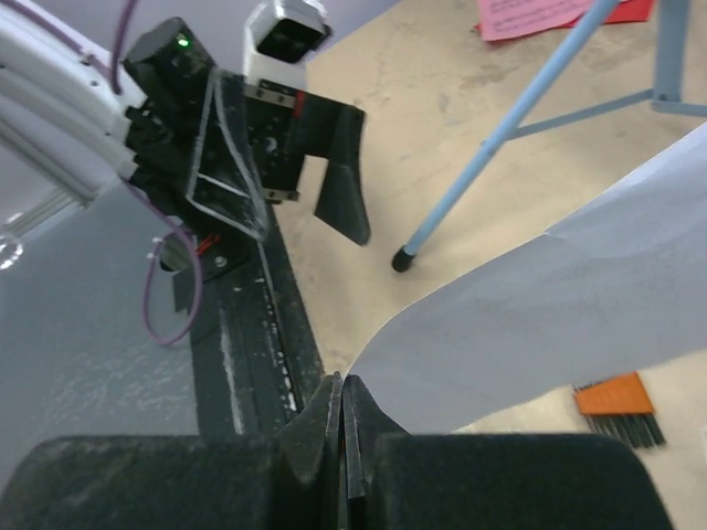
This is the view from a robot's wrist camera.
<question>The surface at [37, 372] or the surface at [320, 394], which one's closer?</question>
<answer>the surface at [320, 394]</answer>
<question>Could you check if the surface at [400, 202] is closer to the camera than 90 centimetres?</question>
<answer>yes</answer>
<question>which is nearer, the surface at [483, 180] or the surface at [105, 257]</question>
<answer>the surface at [483, 180]</answer>
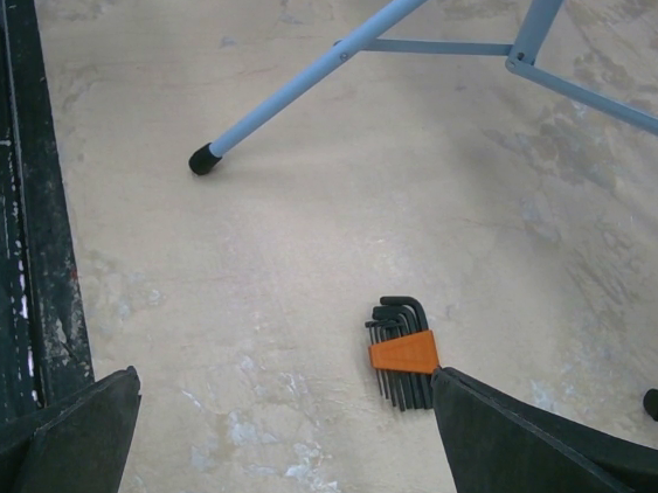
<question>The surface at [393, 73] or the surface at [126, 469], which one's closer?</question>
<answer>the surface at [126, 469]</answer>
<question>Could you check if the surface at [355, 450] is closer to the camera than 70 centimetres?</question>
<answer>yes</answer>
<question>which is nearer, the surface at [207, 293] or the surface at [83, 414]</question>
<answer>the surface at [83, 414]</answer>
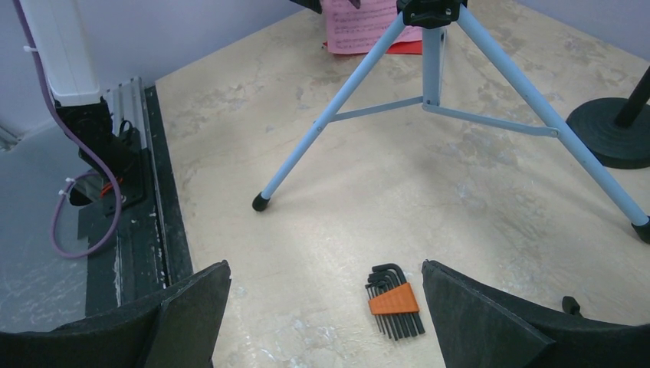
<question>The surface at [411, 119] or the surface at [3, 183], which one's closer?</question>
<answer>the surface at [411, 119]</answer>
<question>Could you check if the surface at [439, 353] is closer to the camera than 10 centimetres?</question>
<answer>no</answer>
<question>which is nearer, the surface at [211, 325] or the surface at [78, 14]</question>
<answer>the surface at [211, 325]</answer>
